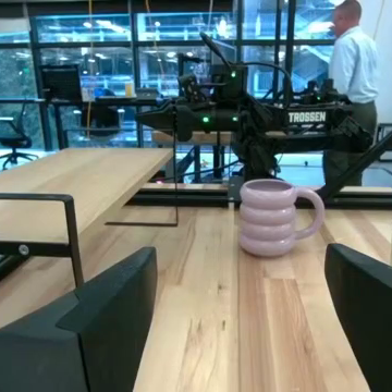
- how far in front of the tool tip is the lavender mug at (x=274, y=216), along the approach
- about 15.2in
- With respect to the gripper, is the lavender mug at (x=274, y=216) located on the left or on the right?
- right
